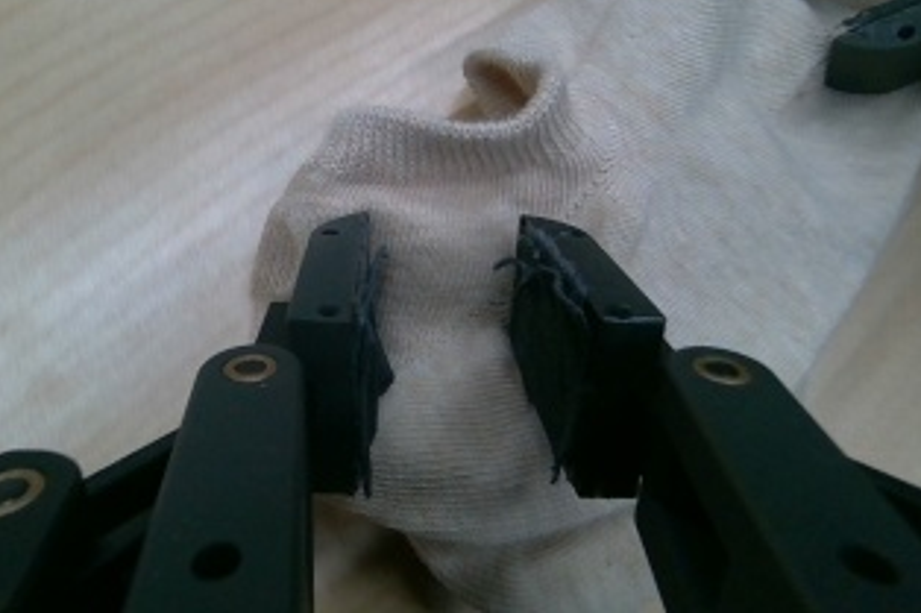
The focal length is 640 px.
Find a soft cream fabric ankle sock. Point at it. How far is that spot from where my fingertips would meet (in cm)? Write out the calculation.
Where the fingertips would meet: pixel (435, 303), depth ≈ 11.4 cm
Soft cream fabric ankle sock: pixel (667, 136), depth ≈ 11.2 cm
Forward = object depth - fingertip depth = 11.2 - 11.4 = -0.2 cm
Right of the fingertips ≈ 4.1 cm
Down from the fingertips ≈ -3.0 cm
Total distance = √(forward² + right² + down²) = √((-0.2)² + 4.1² + (-3.0)²) = 5.1 cm
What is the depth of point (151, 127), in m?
0.116
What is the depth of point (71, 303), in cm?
10.4
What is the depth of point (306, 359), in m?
0.073
